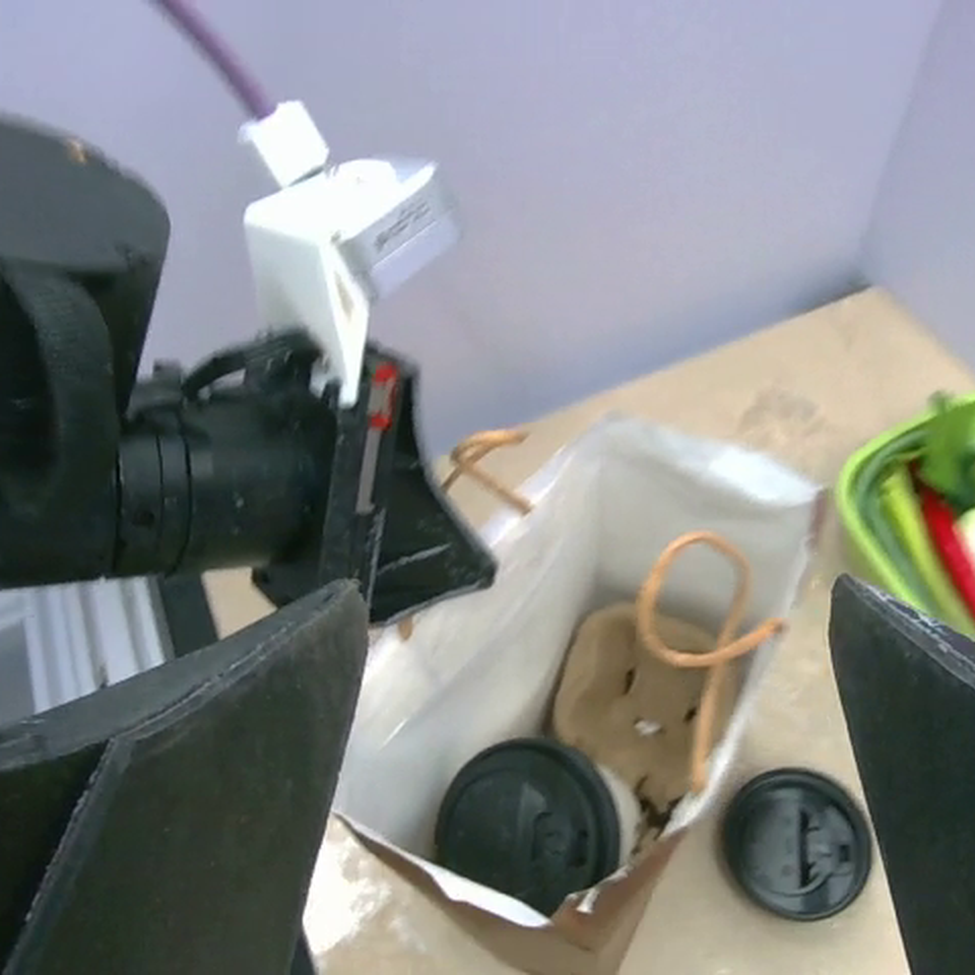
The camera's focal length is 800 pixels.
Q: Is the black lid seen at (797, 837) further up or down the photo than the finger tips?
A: down
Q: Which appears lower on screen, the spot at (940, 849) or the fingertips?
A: the spot at (940, 849)
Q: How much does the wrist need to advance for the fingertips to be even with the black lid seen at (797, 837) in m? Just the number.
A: 0.078
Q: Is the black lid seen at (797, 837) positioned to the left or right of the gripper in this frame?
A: right
